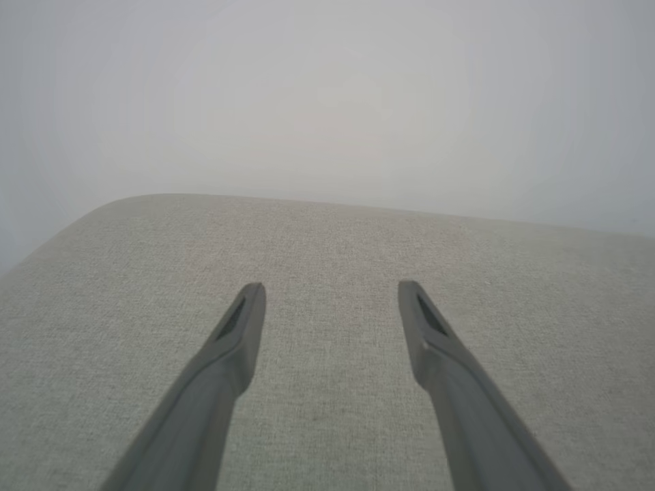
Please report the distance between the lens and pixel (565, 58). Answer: Approx. 0.479 m
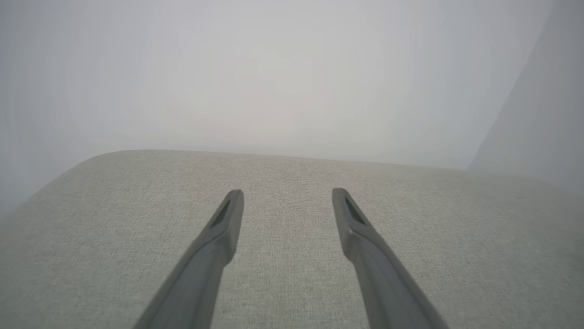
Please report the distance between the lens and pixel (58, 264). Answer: Approx. 0.204 m
